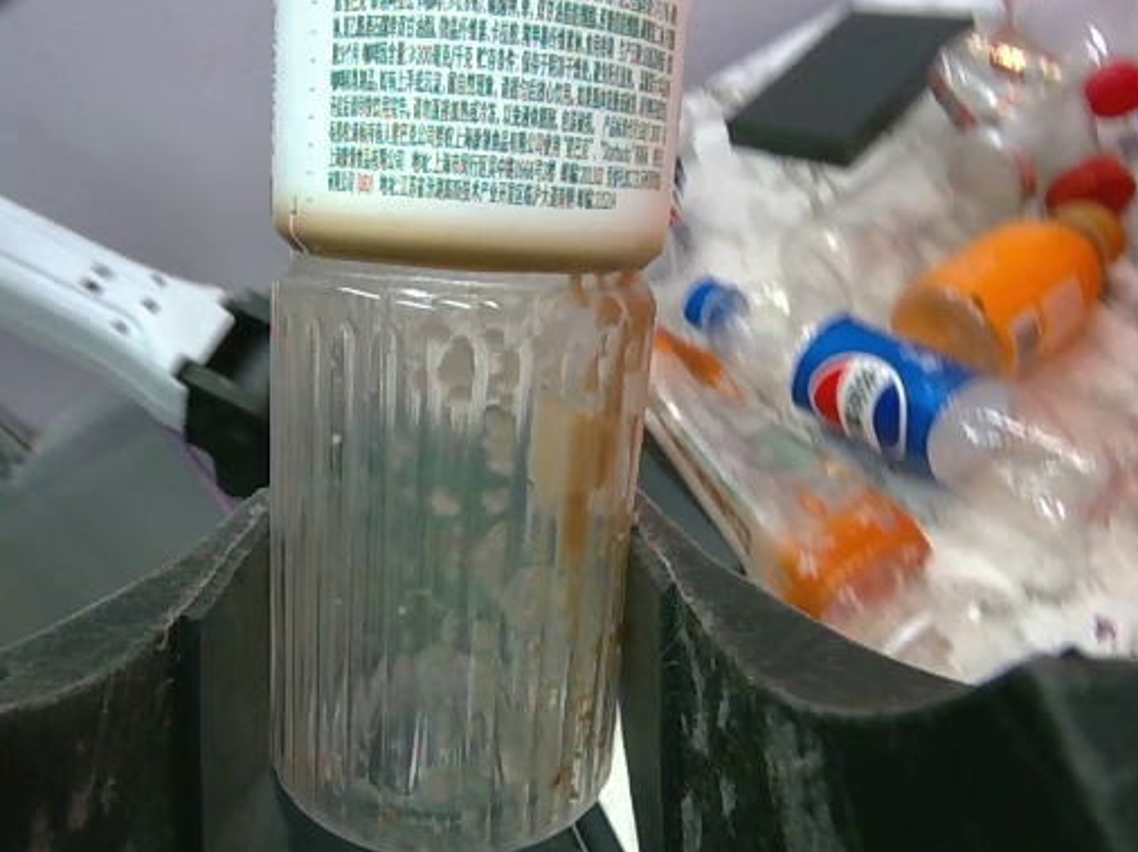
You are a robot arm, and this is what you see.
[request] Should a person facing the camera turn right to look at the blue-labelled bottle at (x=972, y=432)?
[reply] No
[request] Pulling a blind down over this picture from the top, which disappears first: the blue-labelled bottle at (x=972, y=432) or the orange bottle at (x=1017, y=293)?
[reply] The orange bottle
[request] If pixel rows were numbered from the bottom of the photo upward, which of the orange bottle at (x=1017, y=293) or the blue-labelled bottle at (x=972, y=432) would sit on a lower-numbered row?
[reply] The blue-labelled bottle
